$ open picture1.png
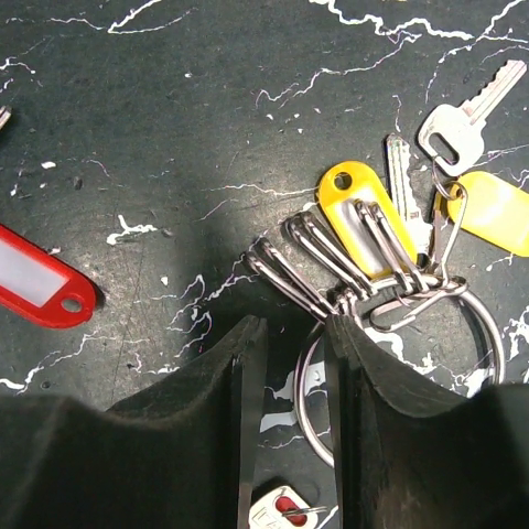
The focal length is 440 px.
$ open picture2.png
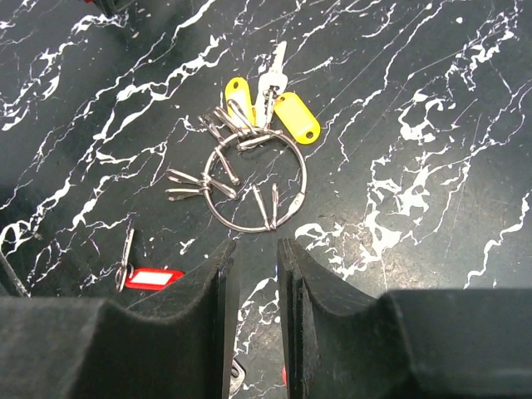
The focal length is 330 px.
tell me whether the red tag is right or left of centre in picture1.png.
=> Left.
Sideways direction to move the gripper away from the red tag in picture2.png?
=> Right.
